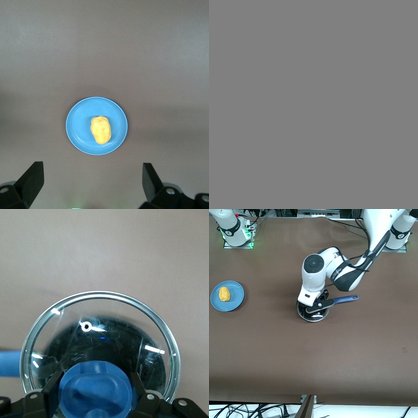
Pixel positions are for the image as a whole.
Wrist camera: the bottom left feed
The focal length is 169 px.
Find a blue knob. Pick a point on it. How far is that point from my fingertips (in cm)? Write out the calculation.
Where the fingertips would meet: at (96, 379), depth ~ 16.4 cm
Blue knob: at (97, 394), depth ~ 13.2 cm
Ahead = object depth - fingertip depth = 13.2 - 16.4 = -3.2 cm
Right of the fingertips ~ 0.3 cm
Down from the fingertips ~ 0.0 cm
Straight-line distance = sqrt(ahead**2 + right**2 + down**2) = sqrt((-3.2)**2 + 0.3**2 + 0.0**2) = 3.2 cm
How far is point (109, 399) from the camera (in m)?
0.132
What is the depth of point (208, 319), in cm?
30.6
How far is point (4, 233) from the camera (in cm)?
28.6
